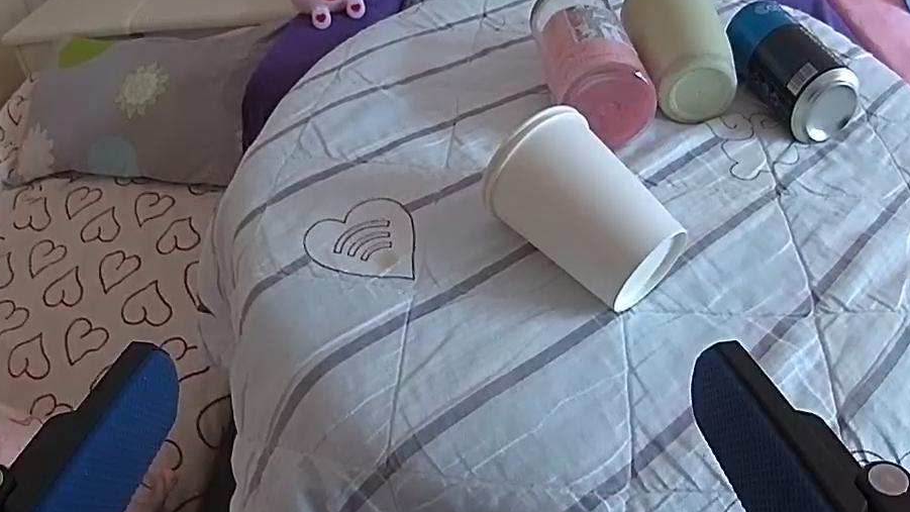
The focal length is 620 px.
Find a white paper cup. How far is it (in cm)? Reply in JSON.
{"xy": [582, 206], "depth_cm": 29.4}
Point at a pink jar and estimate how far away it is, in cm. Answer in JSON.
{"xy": [592, 70], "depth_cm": 37.5}
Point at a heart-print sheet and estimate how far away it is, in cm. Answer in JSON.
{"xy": [41, 272], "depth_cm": 94.9}
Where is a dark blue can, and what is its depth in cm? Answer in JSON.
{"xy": [794, 70], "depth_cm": 37.7}
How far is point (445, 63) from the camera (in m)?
0.50
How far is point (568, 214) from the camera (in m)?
0.30
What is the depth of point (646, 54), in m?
0.42
